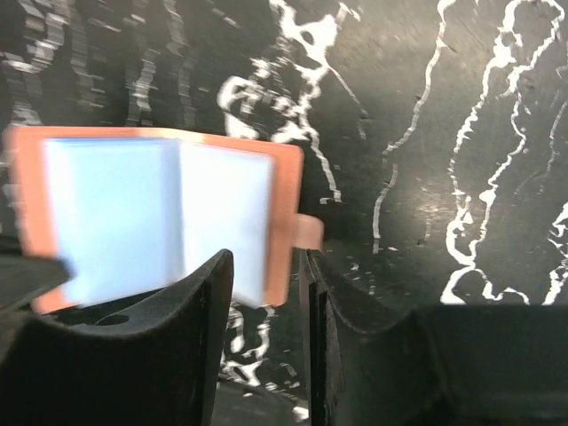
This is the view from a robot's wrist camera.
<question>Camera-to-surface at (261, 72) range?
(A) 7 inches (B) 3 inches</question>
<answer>A</answer>
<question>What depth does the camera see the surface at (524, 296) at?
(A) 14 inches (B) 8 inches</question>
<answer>B</answer>
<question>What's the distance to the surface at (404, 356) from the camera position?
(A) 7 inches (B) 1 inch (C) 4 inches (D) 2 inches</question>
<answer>D</answer>
